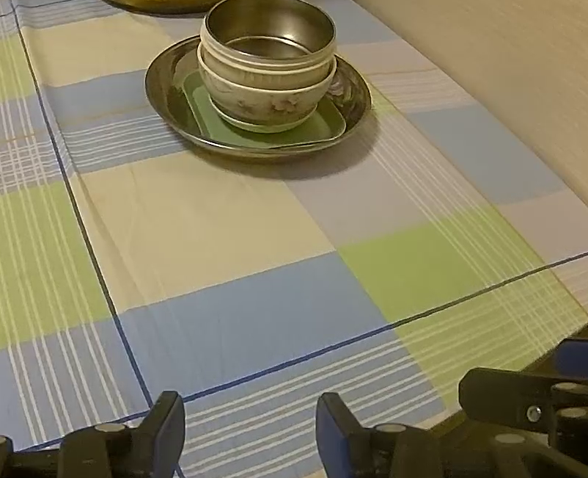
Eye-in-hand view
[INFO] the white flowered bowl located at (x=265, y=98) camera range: 0.45 metres
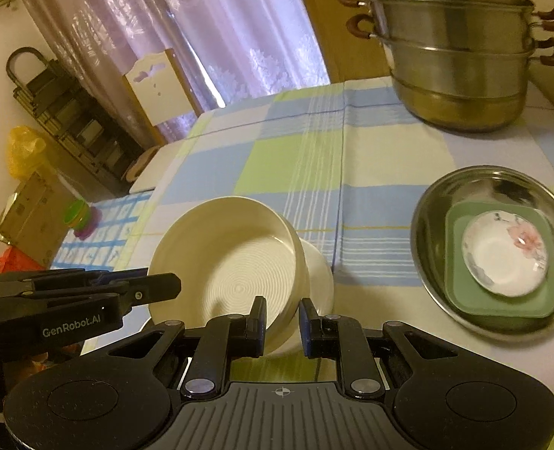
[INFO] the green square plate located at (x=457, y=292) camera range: 0.24 metres
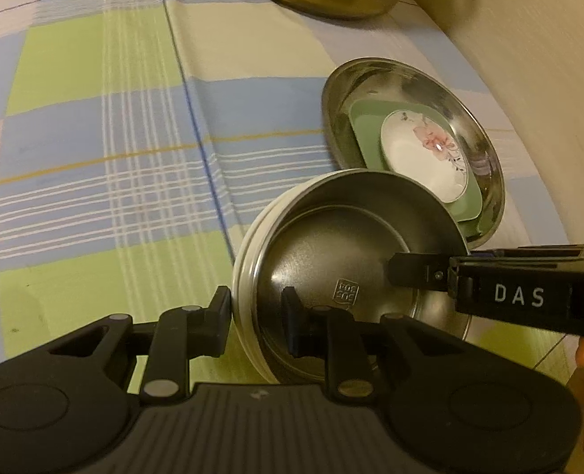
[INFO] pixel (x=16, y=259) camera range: 0.18 metres
